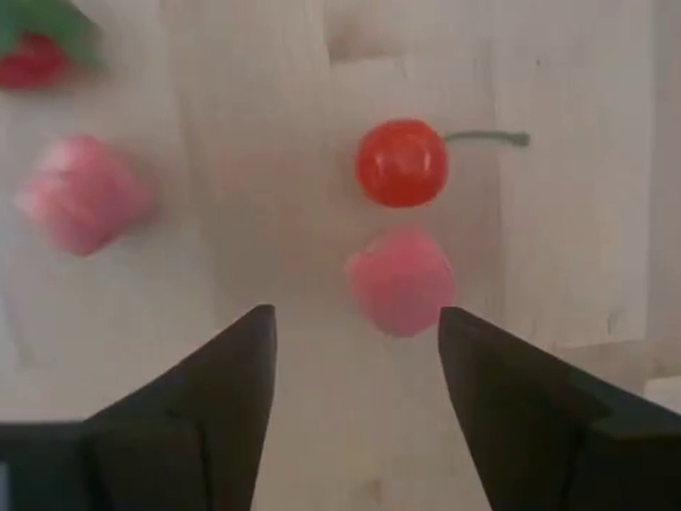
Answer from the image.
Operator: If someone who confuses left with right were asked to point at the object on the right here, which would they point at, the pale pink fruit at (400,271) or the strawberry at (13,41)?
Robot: The strawberry.
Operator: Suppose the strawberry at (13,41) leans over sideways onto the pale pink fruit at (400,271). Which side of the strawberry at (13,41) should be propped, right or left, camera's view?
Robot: Right.
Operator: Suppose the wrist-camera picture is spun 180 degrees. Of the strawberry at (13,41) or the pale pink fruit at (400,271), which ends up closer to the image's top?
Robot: The pale pink fruit.
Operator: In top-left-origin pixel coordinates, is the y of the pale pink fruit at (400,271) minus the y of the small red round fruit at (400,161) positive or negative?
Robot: Positive.
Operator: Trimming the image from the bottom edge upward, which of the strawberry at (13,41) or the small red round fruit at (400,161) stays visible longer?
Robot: The strawberry.
